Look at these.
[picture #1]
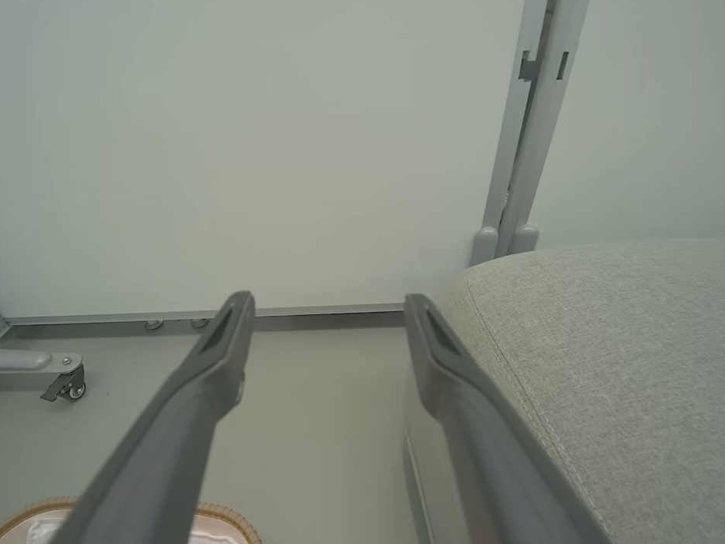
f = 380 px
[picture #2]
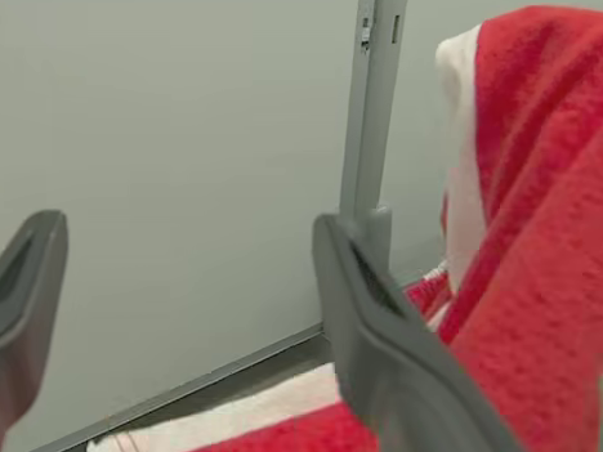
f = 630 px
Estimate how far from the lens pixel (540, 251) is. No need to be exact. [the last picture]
18 cm.
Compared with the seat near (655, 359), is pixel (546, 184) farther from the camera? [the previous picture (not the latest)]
Yes.
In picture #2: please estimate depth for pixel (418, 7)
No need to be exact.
82 cm.
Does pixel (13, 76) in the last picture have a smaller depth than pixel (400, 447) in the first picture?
Yes.
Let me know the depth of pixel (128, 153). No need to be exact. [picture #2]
61 cm.
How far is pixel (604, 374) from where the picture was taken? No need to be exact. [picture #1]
27 cm.
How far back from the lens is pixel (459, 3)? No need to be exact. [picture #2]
87 cm.
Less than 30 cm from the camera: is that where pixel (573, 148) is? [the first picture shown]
No.
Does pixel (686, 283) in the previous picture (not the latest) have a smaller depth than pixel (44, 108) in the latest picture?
Yes.
